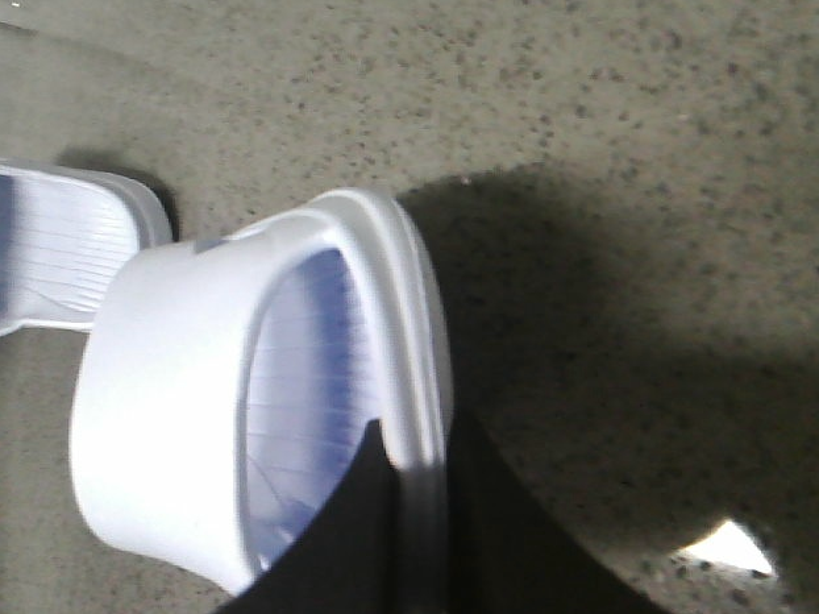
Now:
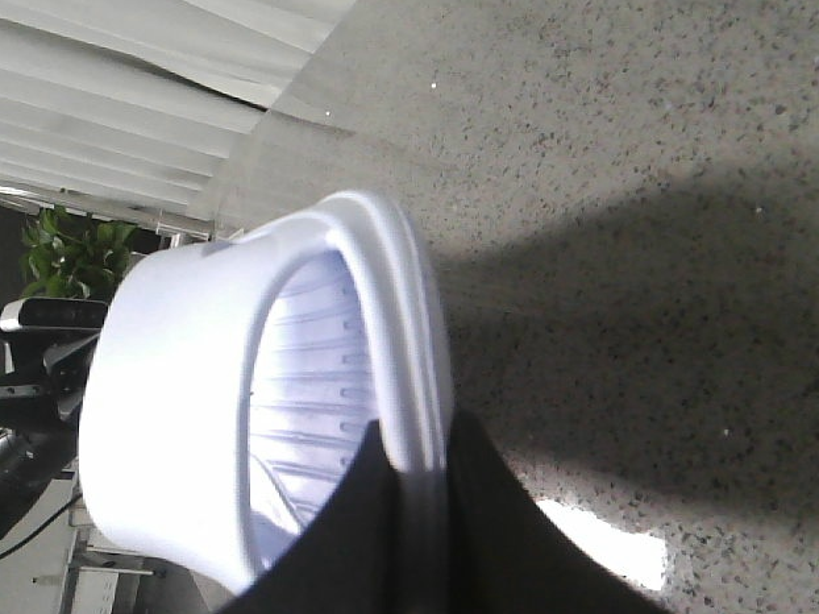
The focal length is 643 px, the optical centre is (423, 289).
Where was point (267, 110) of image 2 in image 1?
out of view
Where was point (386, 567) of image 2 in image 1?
on the gripper
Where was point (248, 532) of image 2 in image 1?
moved
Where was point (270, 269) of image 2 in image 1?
moved
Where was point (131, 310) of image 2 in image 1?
moved
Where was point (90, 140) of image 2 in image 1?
out of view
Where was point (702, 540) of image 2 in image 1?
hidden
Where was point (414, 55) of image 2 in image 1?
out of view
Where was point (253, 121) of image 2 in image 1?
out of view
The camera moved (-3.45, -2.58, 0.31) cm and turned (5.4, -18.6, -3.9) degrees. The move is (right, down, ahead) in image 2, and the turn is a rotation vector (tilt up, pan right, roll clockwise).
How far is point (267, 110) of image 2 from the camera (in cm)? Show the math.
Same point in image 1: out of view, so can't triangulate
Estimated depth ≈ 95.9 cm
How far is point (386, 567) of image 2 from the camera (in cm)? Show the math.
Same point in image 1: it moves with the camera, so can't triangulate
Estimated depth ≈ 7.3 cm
